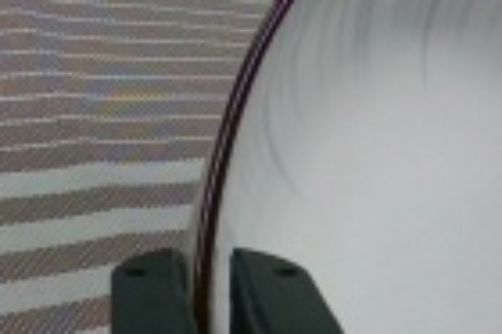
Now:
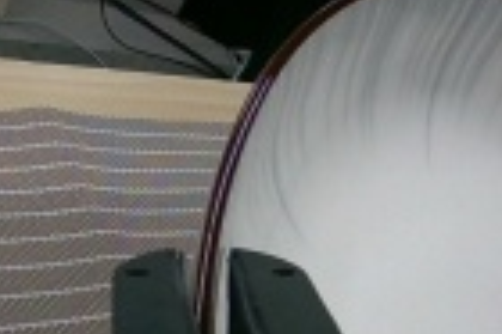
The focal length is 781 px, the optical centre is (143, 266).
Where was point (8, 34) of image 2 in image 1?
out of view
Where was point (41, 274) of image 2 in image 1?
out of view
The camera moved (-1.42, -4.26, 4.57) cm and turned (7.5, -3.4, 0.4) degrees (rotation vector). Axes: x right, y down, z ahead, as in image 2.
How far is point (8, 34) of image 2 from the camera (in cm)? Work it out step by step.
Match in image 1: out of view, so can't triangulate
Depth: about 159.3 cm
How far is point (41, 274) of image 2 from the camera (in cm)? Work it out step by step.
Match in image 1: out of view, so can't triangulate
Depth: about 27.7 cm
